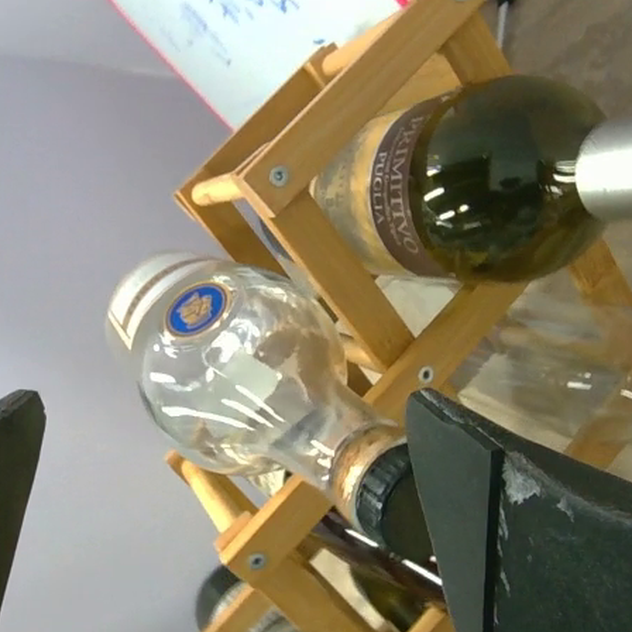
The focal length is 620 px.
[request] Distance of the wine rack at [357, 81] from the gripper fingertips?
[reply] 5.7 inches
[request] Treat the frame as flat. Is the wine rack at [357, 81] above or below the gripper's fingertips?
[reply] above
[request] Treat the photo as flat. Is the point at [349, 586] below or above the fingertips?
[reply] below
